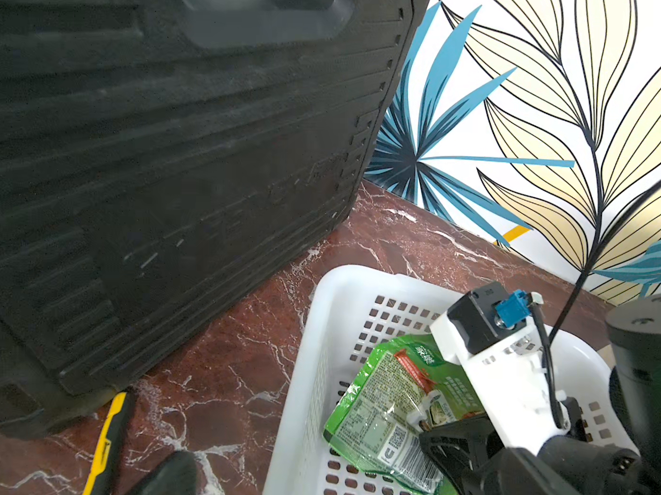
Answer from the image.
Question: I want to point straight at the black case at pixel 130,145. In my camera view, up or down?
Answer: Up

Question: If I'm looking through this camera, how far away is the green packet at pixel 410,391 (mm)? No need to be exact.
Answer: Approx. 279 mm

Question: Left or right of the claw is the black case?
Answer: Left

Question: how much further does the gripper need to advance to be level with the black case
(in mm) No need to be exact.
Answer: Approx. 84 mm

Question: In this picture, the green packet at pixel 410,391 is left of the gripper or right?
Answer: Right

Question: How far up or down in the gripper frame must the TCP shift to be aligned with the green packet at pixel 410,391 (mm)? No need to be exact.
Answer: Down 119 mm

